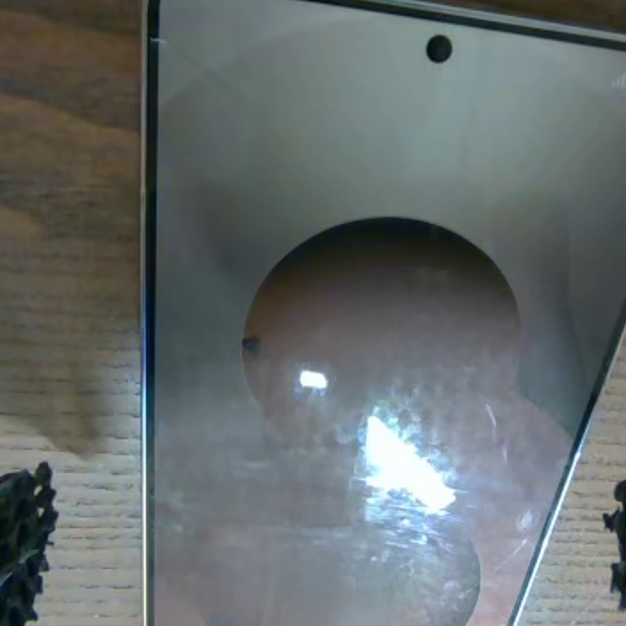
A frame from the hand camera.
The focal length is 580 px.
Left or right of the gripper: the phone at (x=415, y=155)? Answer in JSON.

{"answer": "right"}

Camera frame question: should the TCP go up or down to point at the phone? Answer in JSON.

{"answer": "up"}

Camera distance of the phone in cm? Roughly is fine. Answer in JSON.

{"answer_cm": 9}

